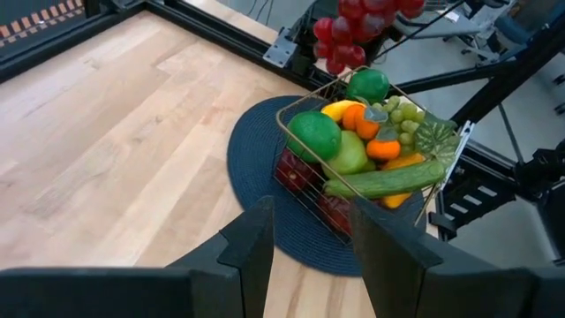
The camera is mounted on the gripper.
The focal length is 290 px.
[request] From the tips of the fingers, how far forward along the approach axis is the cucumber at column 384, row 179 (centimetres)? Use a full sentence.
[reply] Moving straight along its axis, the tool tip reaches the level of the cucumber at column 384, row 179 after 23.9cm.
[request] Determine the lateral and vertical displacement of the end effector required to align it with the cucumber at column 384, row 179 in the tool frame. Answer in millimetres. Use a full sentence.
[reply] To line the gripper up with the cucumber at column 384, row 179 in its own frame, it should move 116mm right and 91mm down.
